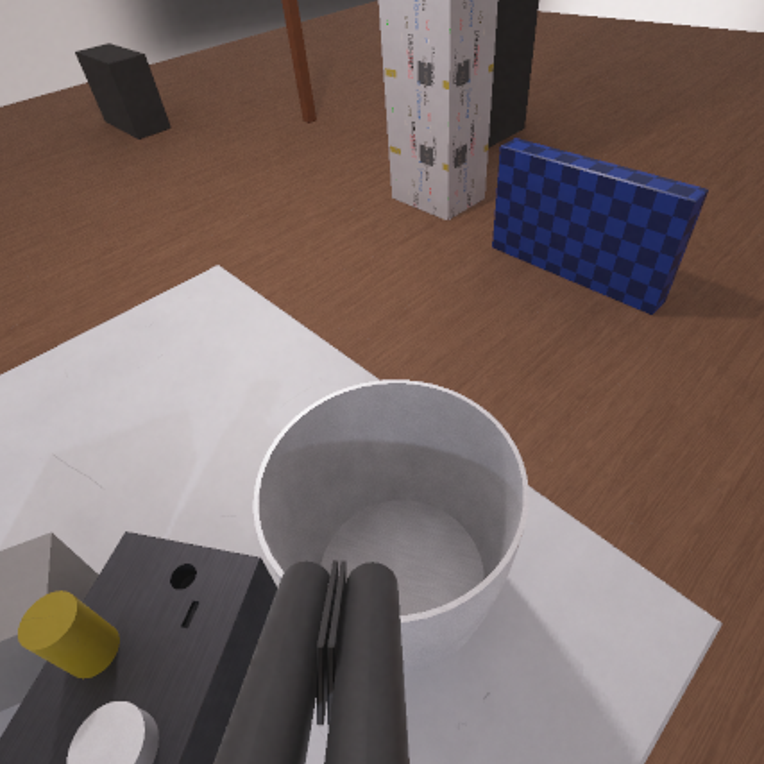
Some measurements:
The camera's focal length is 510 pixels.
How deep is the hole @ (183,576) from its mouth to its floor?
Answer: 13 mm
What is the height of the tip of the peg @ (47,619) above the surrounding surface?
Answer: 42 mm
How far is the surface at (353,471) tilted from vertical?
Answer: 7 degrees
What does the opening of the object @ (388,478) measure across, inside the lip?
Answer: 124 mm
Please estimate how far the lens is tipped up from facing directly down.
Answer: 44 degrees
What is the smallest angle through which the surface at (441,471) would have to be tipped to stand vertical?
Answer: 7 degrees
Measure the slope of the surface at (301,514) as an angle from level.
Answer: 83 degrees
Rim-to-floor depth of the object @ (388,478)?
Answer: 107 mm
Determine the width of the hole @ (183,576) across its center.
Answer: 14 mm
